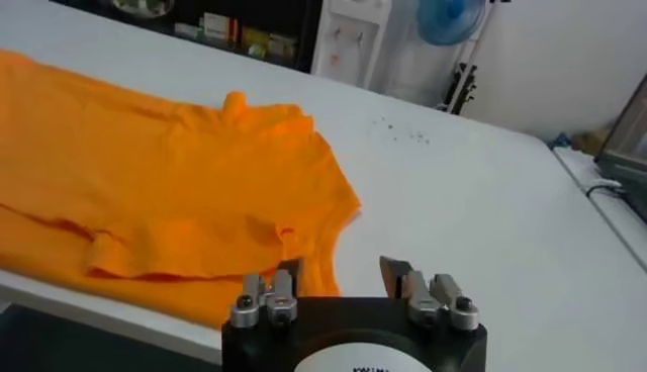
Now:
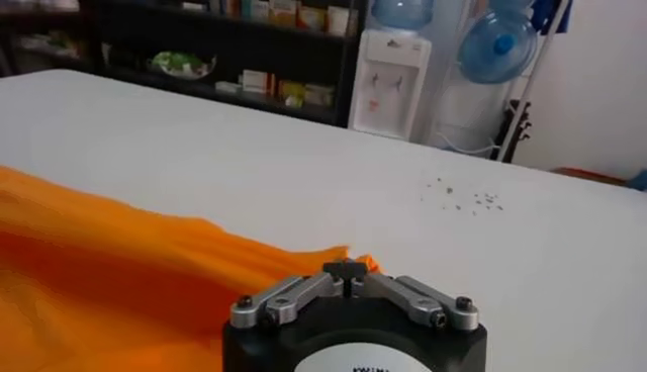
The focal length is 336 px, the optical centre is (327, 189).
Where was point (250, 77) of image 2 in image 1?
[211, 20]
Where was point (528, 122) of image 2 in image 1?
[473, 85]
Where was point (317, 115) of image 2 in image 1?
[280, 66]
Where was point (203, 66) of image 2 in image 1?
[160, 5]
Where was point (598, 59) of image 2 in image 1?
[537, 30]
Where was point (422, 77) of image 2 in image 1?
[381, 35]
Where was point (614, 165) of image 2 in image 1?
[541, 128]
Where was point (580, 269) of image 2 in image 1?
[475, 183]
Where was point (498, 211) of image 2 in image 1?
[425, 144]
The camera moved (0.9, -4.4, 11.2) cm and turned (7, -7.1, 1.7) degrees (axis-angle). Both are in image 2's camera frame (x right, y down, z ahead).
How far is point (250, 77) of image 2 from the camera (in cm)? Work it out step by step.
Same point in image 1: (211, 20)
Lens distortion: small
With the camera's turn undone = (211, 20) rotated by (-7, 7.1, -1.7) degrees = (257, 76)
Parallax in x = 257 - 250 = 7 px, too small to triangulate
Estimated depth ≈ 185.2 cm
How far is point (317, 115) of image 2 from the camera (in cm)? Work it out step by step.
Same point in image 1: (280, 66)
Lens distortion: small
With the camera's turn undone = (280, 66) rotated by (-7, 7.1, -1.7) degrees = (320, 113)
Parallax in x = 320 - 317 = 3 px, too small to triangulate
Estimated depth ≈ 168.8 cm
